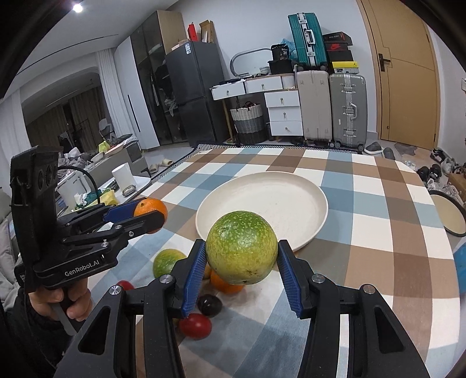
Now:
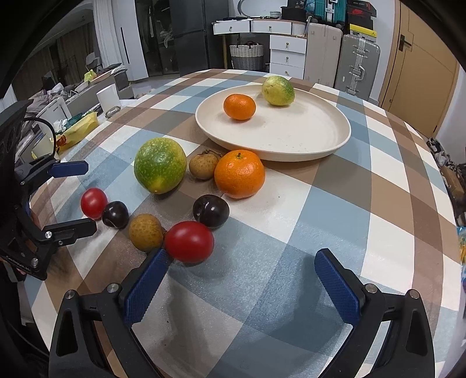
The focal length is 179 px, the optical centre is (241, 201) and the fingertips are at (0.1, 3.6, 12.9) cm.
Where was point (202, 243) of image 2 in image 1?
[203, 327]
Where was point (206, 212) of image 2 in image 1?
[205, 307]
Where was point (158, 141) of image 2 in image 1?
[167, 255]
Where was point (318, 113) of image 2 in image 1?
[302, 194]
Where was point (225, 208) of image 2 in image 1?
[219, 303]
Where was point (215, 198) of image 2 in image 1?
[211, 297]
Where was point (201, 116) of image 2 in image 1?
[200, 222]
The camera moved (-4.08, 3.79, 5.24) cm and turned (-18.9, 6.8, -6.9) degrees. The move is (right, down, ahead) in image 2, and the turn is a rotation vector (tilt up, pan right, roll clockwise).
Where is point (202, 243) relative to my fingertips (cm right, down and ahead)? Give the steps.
Match in image 1: (203, 327)
Lens distortion: too large to triangulate
Estimated depth ≈ 10.4 cm
Right of the camera = (x − centre x) × depth / focal length = (202 − 241) × 10.4 / 179 = -2.3 cm
Down from the camera = (y − centre y) × depth / focal length = (243 − 201) × 10.4 / 179 = 2.4 cm
Offset = (right, down, depth) − fingertips = (-2.3, 2.4, 10.4) − (0.1, 3.6, 12.9) = (-2.4, -1.2, -2.5) cm
Between the fingers? maybe
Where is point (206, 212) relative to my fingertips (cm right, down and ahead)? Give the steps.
Match in image 1: (205, 307)
Lens distortion: too large to triangulate
Estimated depth ≈ 11.9 cm
Right of the camera = (x − centre x) × depth / focal length = (206 − 241) × 11.9 / 179 = -2.3 cm
Down from the camera = (y − centre y) × depth / focal length = (212 − 201) × 11.9 / 179 = 0.7 cm
Offset = (right, down, depth) − fingertips = (-2.3, 0.7, 11.9) − (0.1, 3.6, 12.9) = (-2.4, -2.9, -1.0) cm
Between the fingers? no
